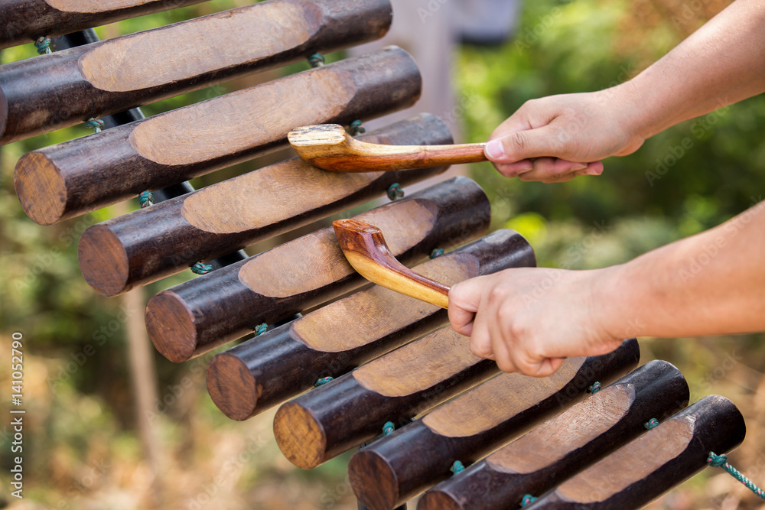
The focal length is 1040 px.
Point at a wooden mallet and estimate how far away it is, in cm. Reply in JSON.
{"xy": [372, 154], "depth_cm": 78.7}
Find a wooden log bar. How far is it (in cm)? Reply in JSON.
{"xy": [206, 135], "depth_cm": 77.1}
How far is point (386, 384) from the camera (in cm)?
72.7
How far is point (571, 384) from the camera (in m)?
0.764
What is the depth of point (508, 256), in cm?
82.6
